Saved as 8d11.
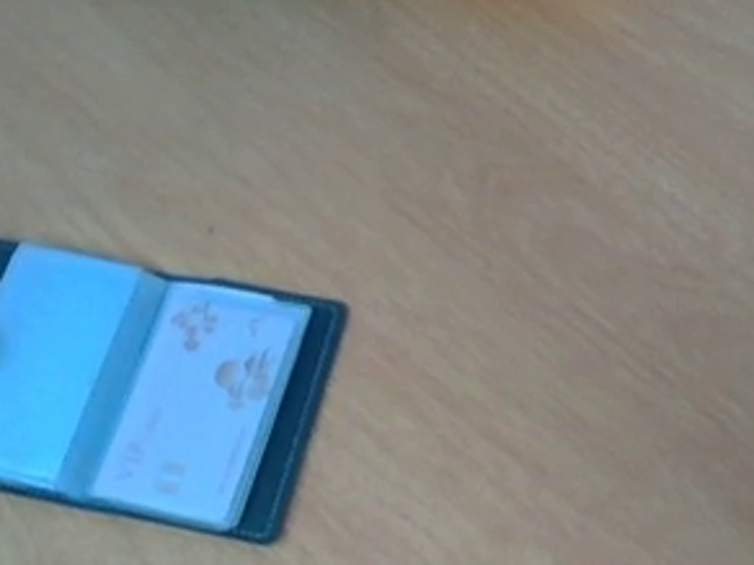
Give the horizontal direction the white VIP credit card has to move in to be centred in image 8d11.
Right.
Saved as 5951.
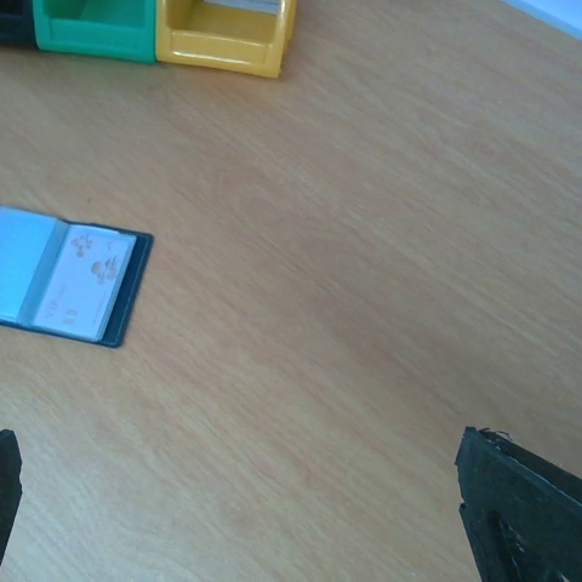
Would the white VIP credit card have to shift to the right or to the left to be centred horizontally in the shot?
Right.
